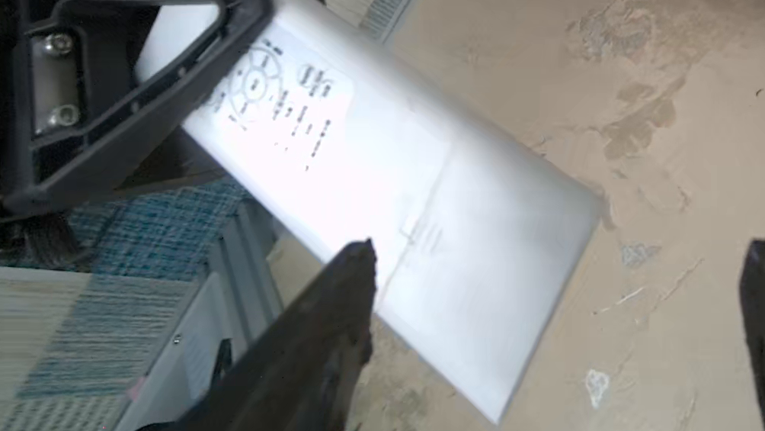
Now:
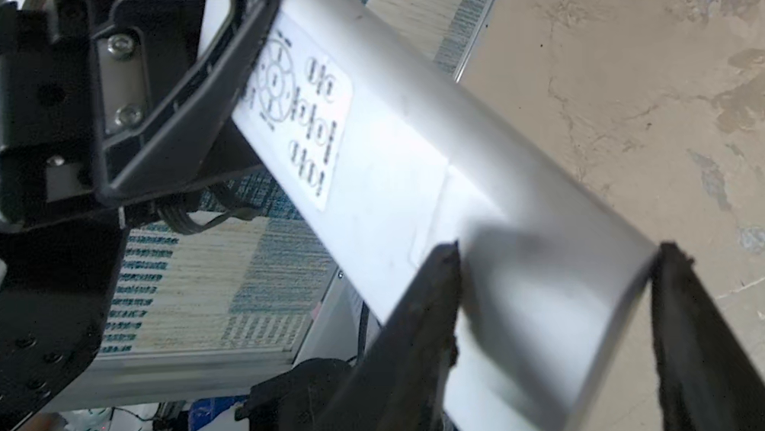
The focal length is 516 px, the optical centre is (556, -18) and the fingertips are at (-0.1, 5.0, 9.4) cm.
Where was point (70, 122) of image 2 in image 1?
out of view
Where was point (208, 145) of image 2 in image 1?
[149, 150]
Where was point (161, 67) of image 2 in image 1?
[100, 70]
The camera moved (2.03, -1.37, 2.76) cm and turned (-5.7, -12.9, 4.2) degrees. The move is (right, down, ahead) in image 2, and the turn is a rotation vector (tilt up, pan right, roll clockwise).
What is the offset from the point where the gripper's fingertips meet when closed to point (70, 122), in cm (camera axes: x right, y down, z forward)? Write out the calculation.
In image 1: out of view, so can't triangulate
Depth by eye ≈ 15.9 cm
Right of the camera ≈ -15.1 cm
Down from the camera ≈ 4.0 cm
From the fingertips = (right, down, depth) − fingertips = (-15.1, 4.0, 15.9) − (-0.1, 5.0, 9.4) = (-15.0, -1.0, 6.5) cm
Would closing now pinch that exact spot? no
